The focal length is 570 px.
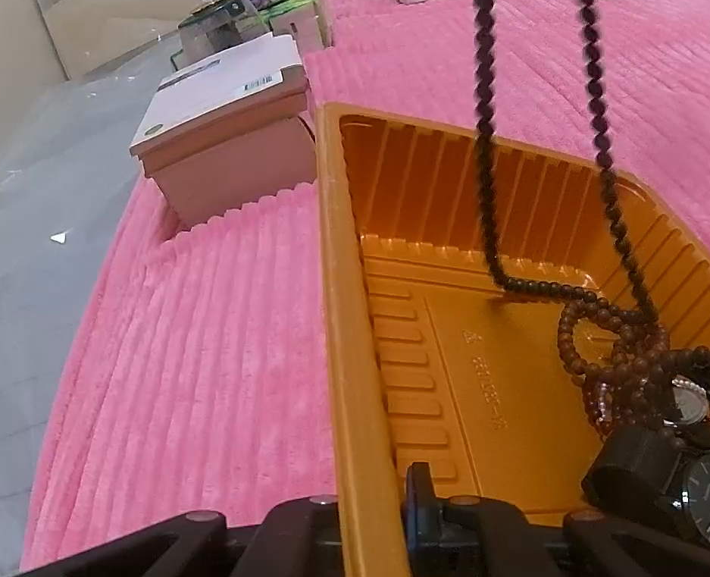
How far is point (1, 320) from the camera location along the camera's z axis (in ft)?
1.731

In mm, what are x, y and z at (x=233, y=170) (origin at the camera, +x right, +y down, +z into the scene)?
(-111, -108, 493)

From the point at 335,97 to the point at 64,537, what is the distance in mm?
563

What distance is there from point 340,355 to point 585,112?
44.6 cm

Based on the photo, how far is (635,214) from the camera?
0.277m

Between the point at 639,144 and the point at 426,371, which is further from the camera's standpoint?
the point at 639,144

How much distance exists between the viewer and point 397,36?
2.660 feet

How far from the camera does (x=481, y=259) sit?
30.5 centimetres

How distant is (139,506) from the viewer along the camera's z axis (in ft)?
0.943

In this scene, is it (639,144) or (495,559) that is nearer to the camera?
(495,559)

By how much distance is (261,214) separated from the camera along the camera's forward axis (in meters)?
0.489

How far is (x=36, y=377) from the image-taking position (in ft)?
1.397

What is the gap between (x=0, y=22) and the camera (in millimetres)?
1313

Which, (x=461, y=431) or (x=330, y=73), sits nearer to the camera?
(x=461, y=431)

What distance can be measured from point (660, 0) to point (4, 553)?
1075mm

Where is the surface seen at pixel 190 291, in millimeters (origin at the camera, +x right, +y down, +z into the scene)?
(-131, 1, 431)

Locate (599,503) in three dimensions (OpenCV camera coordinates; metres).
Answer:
(0.091, 0.080, 0.184)

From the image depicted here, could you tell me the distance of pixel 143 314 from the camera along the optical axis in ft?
1.424

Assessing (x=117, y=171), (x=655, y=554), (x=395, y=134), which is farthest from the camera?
(x=117, y=171)

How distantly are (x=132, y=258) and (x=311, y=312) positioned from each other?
0.782ft

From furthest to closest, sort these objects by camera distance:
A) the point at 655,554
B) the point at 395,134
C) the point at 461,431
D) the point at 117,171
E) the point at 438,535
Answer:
the point at 117,171, the point at 395,134, the point at 461,431, the point at 438,535, the point at 655,554

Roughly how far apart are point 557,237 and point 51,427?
374mm

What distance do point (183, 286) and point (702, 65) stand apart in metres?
0.599
